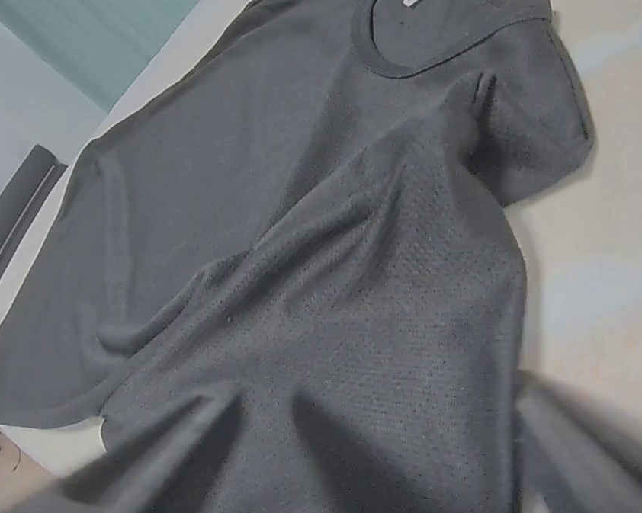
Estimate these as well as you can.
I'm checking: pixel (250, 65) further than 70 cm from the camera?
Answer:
No.
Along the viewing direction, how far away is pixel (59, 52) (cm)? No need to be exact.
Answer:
196
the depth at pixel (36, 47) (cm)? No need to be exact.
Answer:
192
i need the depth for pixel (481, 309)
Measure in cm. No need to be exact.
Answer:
11
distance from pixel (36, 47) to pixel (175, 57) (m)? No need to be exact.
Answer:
2.09
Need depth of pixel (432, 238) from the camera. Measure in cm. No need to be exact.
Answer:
12
